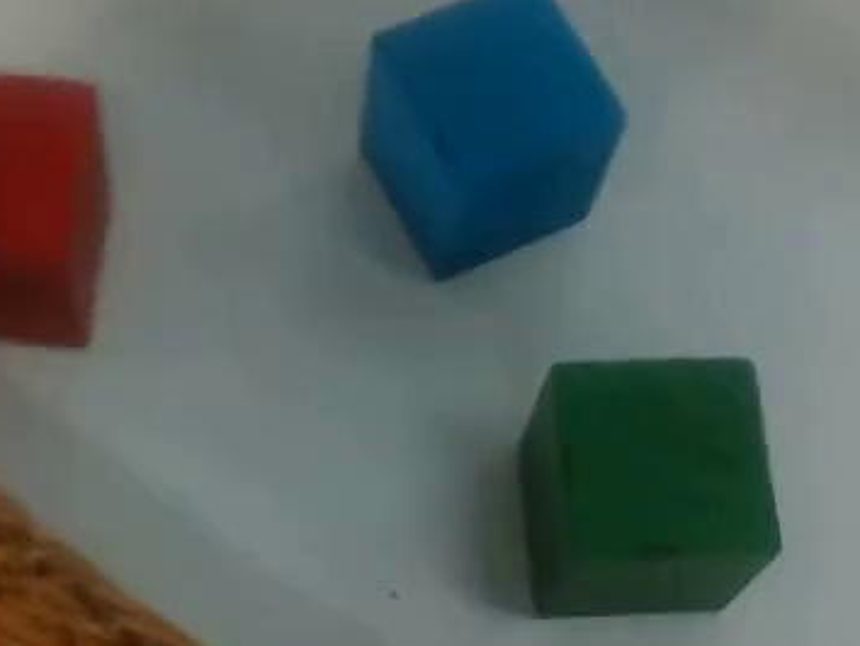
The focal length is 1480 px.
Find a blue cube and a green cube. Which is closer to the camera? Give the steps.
Blue cube: pixel (494, 122), depth ≈ 37.2 cm
Green cube: pixel (645, 482), depth ≈ 33.5 cm
Comparison: 33.5 < 37.2
Closer: green cube
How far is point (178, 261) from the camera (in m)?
0.41
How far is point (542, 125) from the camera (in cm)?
37.2
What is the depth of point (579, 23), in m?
0.45
